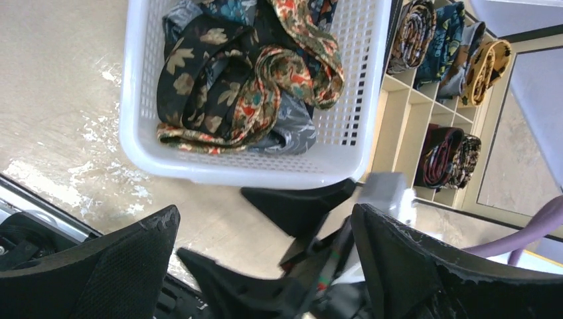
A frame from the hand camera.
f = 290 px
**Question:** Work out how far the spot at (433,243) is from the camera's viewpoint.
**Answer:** 3.7 in

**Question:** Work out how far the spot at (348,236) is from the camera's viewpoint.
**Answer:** 8.5 in

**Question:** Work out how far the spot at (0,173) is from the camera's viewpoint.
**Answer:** 11.0 in

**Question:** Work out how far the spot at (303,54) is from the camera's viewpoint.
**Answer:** 13.8 in

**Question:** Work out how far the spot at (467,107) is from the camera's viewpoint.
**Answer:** 20.3 in

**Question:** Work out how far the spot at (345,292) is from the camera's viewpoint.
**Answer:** 8.4 in

